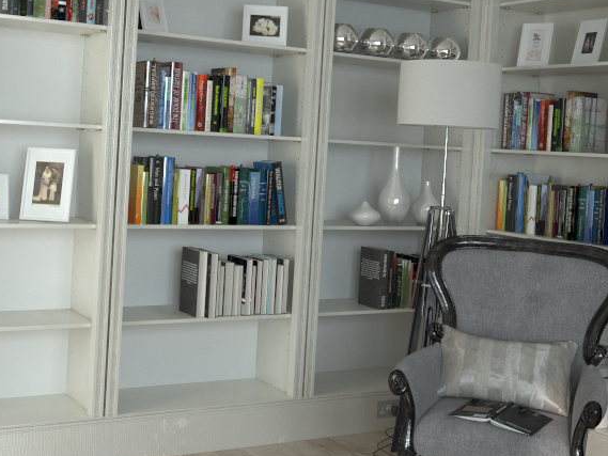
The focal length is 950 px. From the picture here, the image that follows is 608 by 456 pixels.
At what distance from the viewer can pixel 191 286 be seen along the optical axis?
4.20m

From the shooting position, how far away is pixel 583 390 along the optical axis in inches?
135

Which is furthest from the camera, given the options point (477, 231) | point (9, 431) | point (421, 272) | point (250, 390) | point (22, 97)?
point (477, 231)

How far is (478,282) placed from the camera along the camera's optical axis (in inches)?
154

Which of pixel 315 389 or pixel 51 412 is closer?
pixel 51 412

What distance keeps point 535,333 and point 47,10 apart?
2298 mm

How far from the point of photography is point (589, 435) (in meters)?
4.29

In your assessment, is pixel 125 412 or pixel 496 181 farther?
pixel 496 181

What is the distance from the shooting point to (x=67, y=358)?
4187 mm

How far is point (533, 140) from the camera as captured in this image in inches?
186

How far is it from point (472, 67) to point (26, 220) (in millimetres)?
1932

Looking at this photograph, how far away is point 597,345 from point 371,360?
168 centimetres

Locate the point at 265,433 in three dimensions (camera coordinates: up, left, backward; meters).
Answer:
(-0.92, 0.18, -4.33)

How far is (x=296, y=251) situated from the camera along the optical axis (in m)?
4.38

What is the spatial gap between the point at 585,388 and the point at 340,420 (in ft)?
4.65

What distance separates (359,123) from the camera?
4919mm

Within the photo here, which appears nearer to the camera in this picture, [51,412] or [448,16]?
[51,412]

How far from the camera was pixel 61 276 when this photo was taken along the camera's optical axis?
4129 mm

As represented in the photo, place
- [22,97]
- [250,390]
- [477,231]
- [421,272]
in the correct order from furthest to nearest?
[477,231] > [250,390] > [421,272] > [22,97]

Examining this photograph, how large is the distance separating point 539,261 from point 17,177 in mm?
2190

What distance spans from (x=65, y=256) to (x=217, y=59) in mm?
1167

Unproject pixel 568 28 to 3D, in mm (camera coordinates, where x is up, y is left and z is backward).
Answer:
(1014, -1338, -4851)

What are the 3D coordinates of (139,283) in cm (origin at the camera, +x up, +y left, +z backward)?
(-26, 76, -434)
